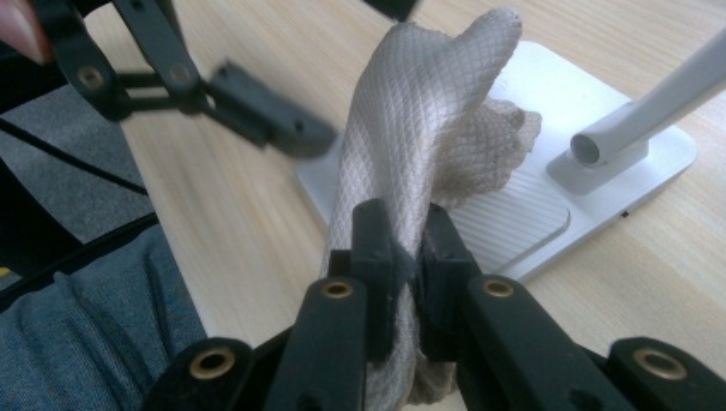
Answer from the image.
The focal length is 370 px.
[request] Is the cloth at [420, 112] or the spot at pixel [663, 324] the nearer one?
[reply] the cloth at [420, 112]
[request] How far off is the cloth at [420, 112] from the spot at pixel [81, 333]?
[reply] ~9.2in
[request] Estimate depth: the spot at pixel [194, 238].
[reply] ~8.1in
[request] Distance of the spot at pixel [81, 333] from the lens?
[reply] ~8.3in
